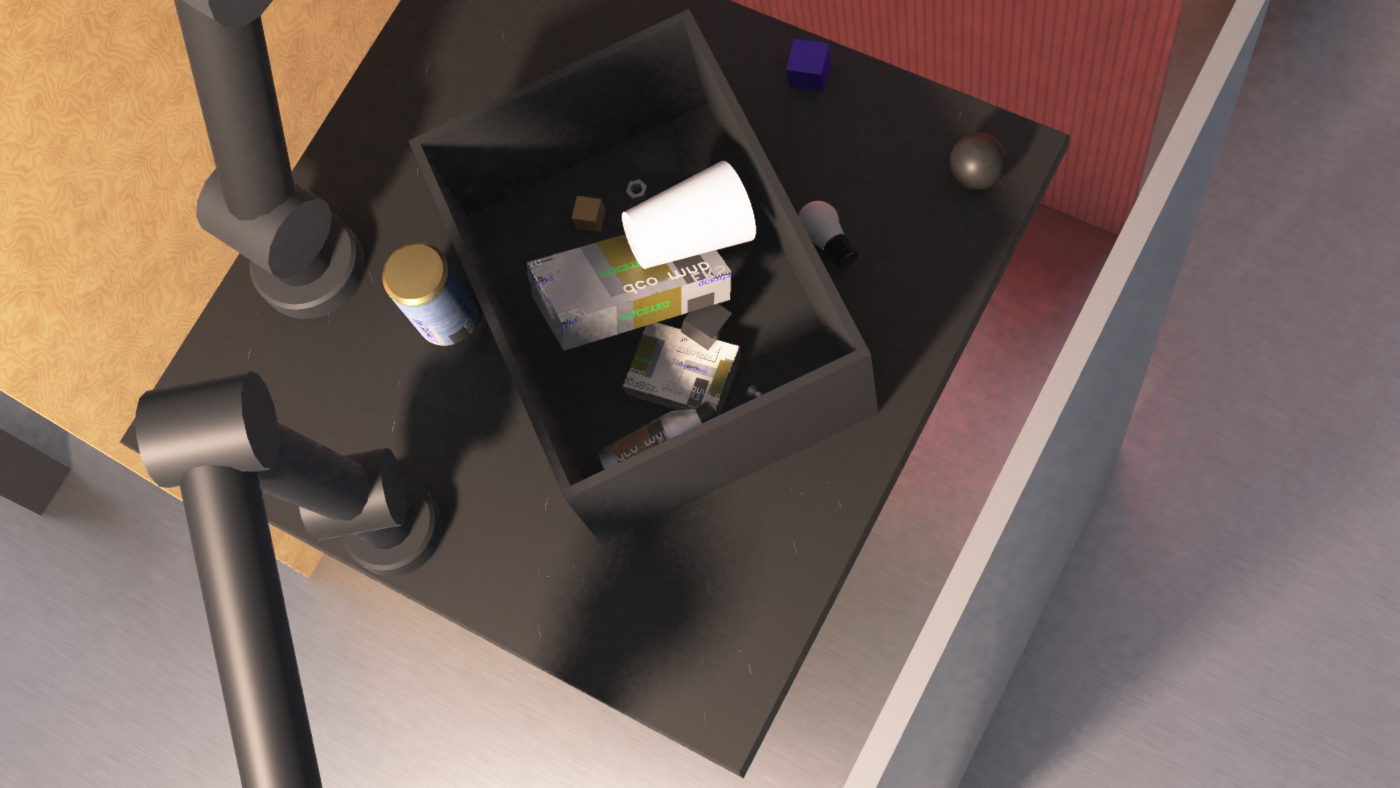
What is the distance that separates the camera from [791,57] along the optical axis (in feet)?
5.754

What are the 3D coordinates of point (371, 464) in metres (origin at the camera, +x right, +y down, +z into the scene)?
(-0.298, 0.064, 1.530)

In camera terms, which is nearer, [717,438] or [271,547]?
[271,547]

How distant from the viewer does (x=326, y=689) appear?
8.566 ft

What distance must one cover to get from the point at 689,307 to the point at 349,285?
1.244 feet

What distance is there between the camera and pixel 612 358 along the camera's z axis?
171.1cm

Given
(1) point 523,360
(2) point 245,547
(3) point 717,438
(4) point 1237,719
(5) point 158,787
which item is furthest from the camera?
(5) point 158,787

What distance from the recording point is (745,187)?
5.746 feet

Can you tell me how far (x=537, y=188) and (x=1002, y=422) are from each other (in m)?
1.066

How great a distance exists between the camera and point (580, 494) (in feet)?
4.916

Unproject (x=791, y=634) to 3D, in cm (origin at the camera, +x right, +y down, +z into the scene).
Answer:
(8.7, 22.8, 159.8)

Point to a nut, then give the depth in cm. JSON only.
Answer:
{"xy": [637, 185], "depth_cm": 176.4}

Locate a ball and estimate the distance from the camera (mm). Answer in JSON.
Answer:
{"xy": [978, 161], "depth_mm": 1669}

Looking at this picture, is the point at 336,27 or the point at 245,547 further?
the point at 336,27

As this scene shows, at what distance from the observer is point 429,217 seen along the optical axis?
1.795 metres

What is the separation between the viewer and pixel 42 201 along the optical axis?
5.696 ft

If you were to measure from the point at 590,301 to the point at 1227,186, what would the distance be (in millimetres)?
1453

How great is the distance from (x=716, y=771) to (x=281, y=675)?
1.347 metres

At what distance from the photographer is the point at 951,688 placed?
4.715 ft
